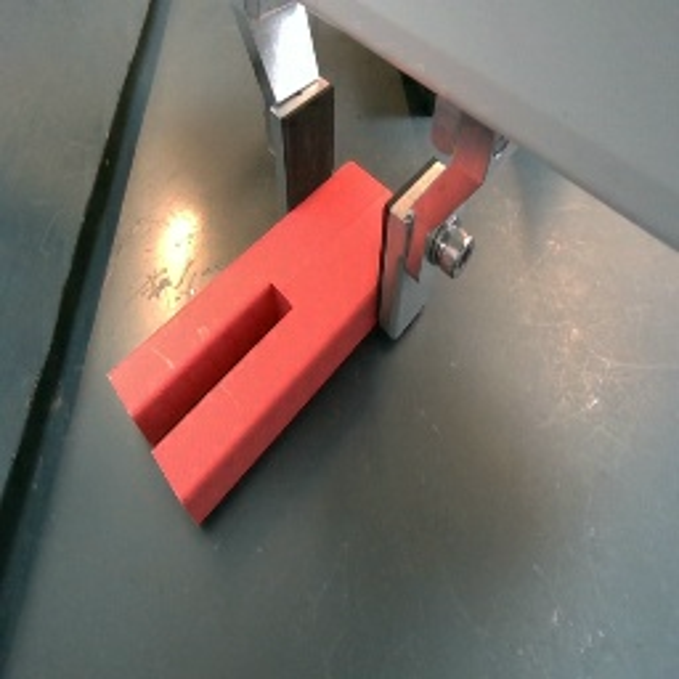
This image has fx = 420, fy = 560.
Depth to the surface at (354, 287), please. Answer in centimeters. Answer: Looks like 12.7 cm.
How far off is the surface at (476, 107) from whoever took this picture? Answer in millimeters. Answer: Close to 67 mm.
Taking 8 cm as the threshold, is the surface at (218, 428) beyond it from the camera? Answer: yes
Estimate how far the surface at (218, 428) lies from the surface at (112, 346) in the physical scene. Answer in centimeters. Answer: Best guess: 6.0 cm.
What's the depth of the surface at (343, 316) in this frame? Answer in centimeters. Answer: Looks like 12.3 cm.
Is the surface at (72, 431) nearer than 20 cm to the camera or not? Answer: yes
